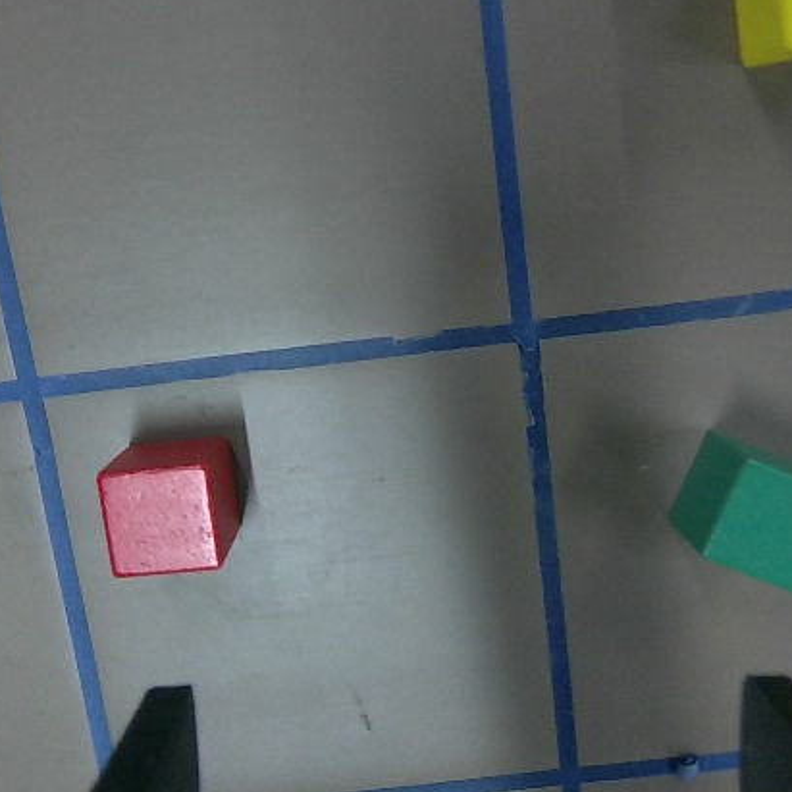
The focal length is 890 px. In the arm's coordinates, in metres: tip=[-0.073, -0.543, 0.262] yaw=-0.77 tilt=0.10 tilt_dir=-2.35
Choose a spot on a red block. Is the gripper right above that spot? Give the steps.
Red block: at (170, 505)
Going straight down, the gripper lands at: (419, 383)
Gap right in the image: about -0.110 m
Gap up in the image: about -0.043 m
Image right, in the arm's axes = (cos(yaw), sin(yaw)) = (cos(-0.77), sin(-0.77)) = (0.718, -0.696)
Image up, in the arm's axes = (-sin(yaw), cos(yaw)) = (0.696, 0.718)
Move = gap right * image right + gap up * image up = -0.110 * (0.718, -0.696) + (-0.043) * (0.696, 0.718) = (-0.109, 0.046) m
Goal = tip + move = (-0.073, -0.543) + (-0.109, 0.046) = (-0.182, -0.497) m
Distance to move = sqrt((-0.109)^2 + 0.046^2) = 0.118 m
Lined up (within 0.02 m)? 0.118 >= 0.02, so no
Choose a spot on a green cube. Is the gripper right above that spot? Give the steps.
Green cube: at (748, 509)
Going straight down, the gripper lands at: (419, 383)
Gap right in the image: about 0.143 m
Gap up in the image: about -0.047 m
Image right, in the arm's axes = (cos(yaw), sin(yaw)) = (cos(-0.77), sin(-0.77)) = (0.718, -0.696)
Image up, in the arm's axes = (-sin(yaw), cos(yaw)) = (0.696, 0.718)
Move = gap right * image right + gap up * image up = 0.143 * (0.718, -0.696) + (-0.047) * (0.696, 0.718) = (0.070, -0.133) m
Goal = tip + move = (-0.073, -0.543) + (0.070, -0.133) = (-0.003, -0.676) m
Distance to move = sqrt(0.070^2 + (-0.133)^2) = 0.150 m
Lined up (within 0.02 m)? 0.150 >= 0.02, so no
